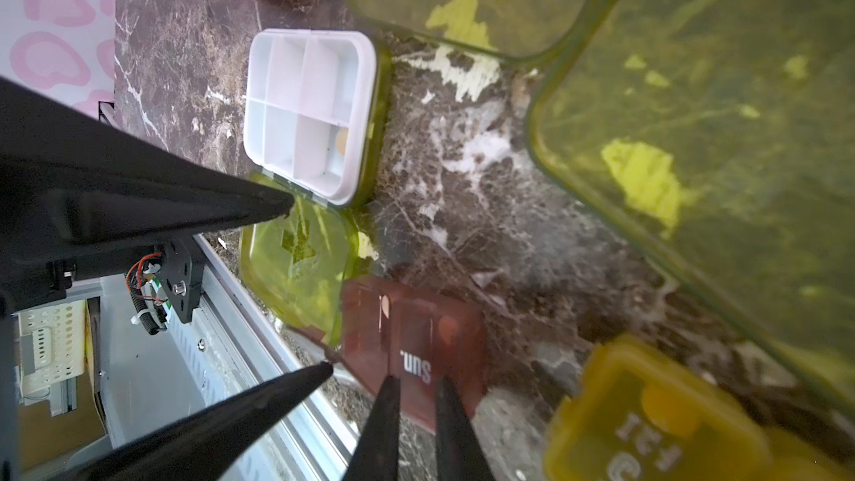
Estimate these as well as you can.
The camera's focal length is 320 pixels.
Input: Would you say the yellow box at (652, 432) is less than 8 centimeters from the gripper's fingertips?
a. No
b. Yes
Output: b. Yes
